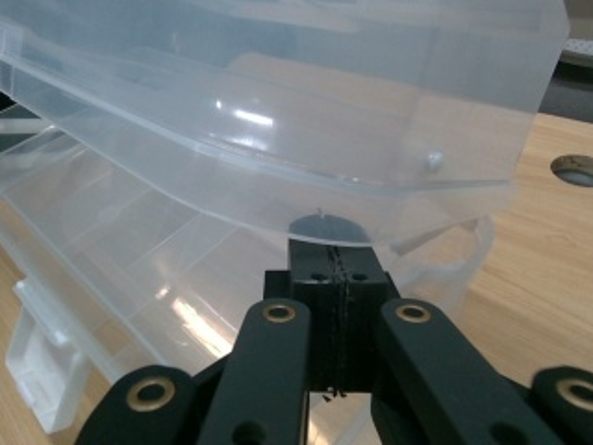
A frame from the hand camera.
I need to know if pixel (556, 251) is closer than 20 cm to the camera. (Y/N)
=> N
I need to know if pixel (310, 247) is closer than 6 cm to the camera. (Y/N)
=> N
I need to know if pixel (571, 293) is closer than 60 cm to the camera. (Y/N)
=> Y
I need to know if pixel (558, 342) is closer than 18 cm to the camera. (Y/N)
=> N
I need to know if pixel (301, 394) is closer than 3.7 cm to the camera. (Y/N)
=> N
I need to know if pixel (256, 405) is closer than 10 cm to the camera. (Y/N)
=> Y
